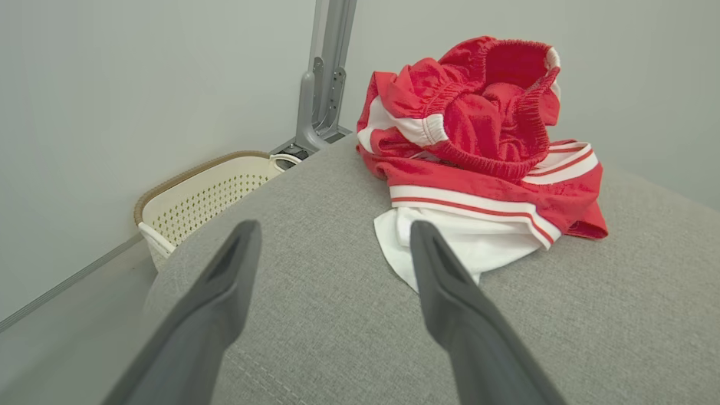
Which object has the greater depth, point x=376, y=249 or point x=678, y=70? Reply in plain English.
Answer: Point x=678, y=70 lies farther out.
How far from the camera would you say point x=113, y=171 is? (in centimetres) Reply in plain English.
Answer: 51.4 cm or so.
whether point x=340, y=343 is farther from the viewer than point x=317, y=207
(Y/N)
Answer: N.
